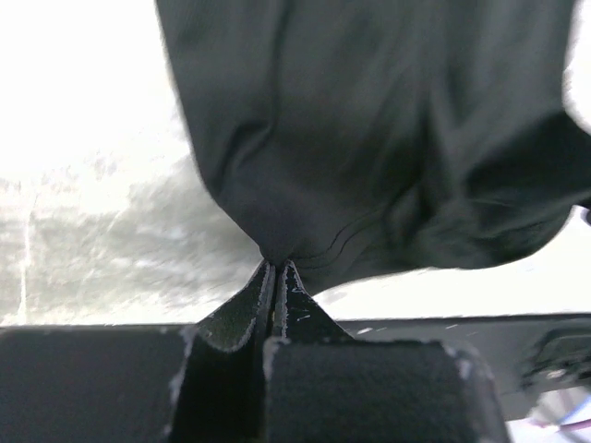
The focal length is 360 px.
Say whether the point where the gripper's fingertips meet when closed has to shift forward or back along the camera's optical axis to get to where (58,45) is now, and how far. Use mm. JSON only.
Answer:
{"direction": "back", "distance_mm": 21}

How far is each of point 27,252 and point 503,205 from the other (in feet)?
0.801

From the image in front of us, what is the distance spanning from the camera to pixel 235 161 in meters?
0.164

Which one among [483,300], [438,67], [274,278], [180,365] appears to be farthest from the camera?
[483,300]

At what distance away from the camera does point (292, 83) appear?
0.517 ft

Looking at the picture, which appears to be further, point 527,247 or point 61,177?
point 527,247

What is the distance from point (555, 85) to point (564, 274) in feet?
0.554

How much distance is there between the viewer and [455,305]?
0.266 metres

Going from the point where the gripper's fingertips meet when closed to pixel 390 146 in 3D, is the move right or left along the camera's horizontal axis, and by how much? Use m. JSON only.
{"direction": "right", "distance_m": 0.055}

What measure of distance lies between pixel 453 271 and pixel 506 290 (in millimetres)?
66

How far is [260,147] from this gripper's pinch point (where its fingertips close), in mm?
56

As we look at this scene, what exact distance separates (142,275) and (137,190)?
4.4cm

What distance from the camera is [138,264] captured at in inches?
6.81

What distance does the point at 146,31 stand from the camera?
0.135m

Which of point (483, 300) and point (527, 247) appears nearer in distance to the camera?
point (527, 247)

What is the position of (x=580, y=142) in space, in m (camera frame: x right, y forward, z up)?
(0.163, 0.204, 0.046)

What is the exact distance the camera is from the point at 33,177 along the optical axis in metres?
0.143

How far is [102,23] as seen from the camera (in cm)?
12.9

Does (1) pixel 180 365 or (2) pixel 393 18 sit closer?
(1) pixel 180 365

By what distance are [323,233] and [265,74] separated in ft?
0.271

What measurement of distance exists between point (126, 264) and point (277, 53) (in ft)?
0.387

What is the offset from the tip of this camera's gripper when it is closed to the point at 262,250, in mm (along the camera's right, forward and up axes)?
(-10, 34, 4)

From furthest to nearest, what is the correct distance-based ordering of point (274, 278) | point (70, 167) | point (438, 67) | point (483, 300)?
point (483, 300) → point (438, 67) → point (70, 167) → point (274, 278)

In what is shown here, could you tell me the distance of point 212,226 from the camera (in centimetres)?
17.7

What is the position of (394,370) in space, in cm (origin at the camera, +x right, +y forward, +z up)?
(0.9, 3.1, -1.3)

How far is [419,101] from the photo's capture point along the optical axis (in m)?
0.178

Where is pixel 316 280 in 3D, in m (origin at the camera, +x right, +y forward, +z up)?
(0.012, 0.203, -0.032)
